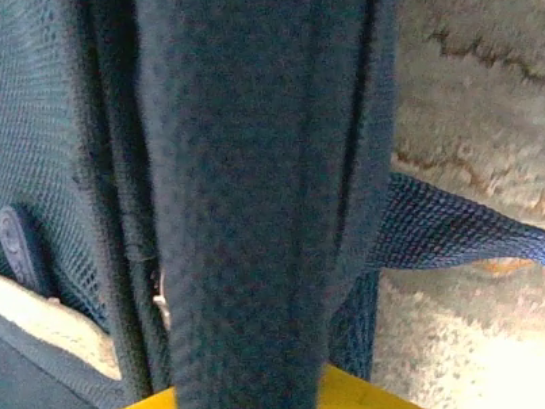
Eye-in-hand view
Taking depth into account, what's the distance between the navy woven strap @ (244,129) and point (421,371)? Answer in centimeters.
12.9
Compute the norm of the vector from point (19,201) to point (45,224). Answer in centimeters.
1.4
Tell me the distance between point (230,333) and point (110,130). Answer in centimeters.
5.2
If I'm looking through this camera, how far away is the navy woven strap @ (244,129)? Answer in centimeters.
5.8
